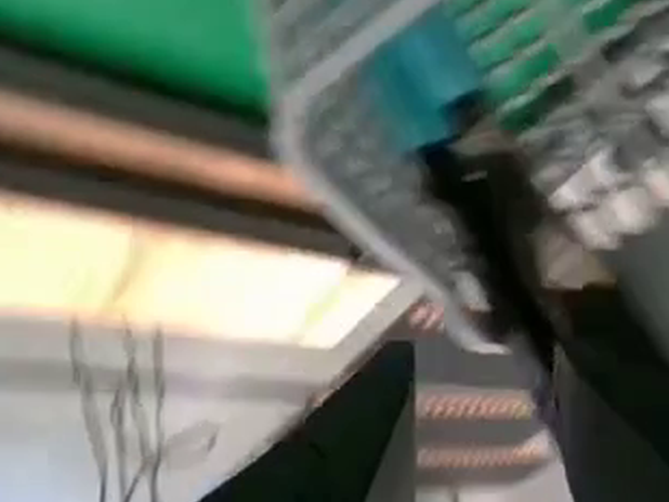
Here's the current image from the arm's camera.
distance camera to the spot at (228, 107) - 12.6in.
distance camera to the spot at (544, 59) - 6.2in.
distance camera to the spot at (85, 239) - 14.5in.
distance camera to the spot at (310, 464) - 2.6in.
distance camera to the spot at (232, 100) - 12.5in.
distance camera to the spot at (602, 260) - 6.8in.
